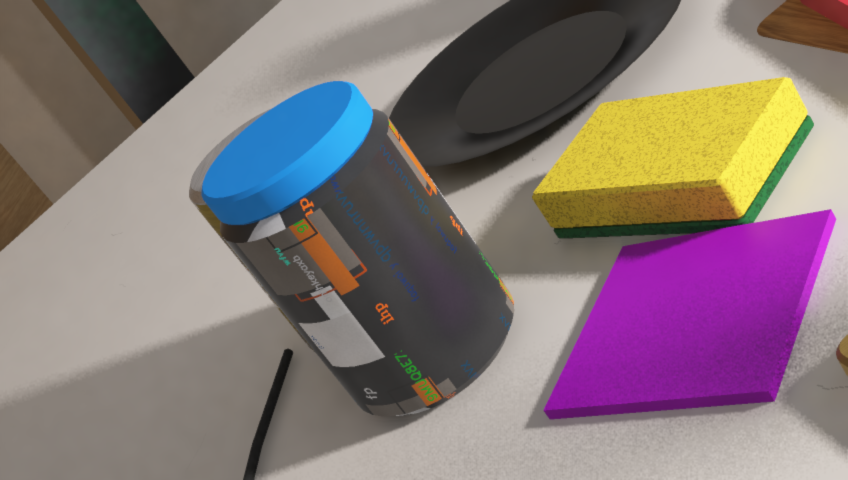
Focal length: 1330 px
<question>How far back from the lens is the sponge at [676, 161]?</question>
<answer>57.5 cm</answer>
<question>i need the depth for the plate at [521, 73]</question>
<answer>80.8 cm</answer>
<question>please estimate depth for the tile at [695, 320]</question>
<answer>52.0 cm</answer>
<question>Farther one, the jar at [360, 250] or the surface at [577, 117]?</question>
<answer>the surface at [577, 117]</answer>
